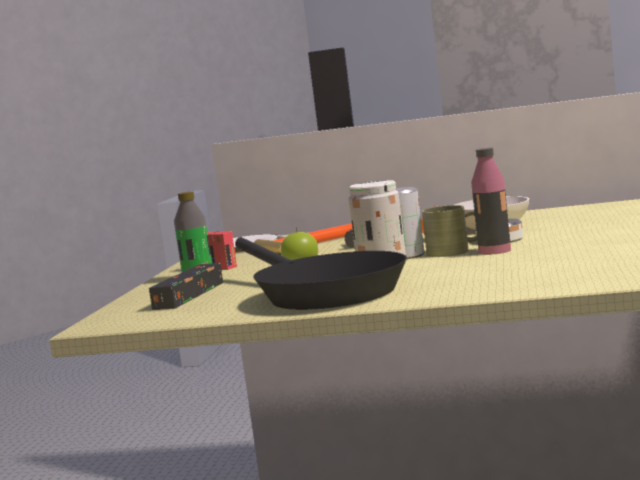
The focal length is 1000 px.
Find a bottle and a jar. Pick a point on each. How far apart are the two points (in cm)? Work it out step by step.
Bottle: pixel (490, 205), depth ≈ 169.1 cm
Jar: pixel (376, 217), depth ≈ 167.8 cm
Offset in the image plane ≈ 19.6 cm
Depth offset = 169.1 - 167.8 = 1.3 cm
Total distance = sqrt(offset in the image plane^2 + depth offset^2) = sqrt(19.6^2 + 1.3^2) = 19.6 cm
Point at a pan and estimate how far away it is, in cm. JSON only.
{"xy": [325, 271], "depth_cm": 164.3}
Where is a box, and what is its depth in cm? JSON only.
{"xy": [185, 286], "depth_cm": 162.9}
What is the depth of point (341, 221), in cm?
240.2
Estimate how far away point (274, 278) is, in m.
1.60
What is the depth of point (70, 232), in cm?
520.0
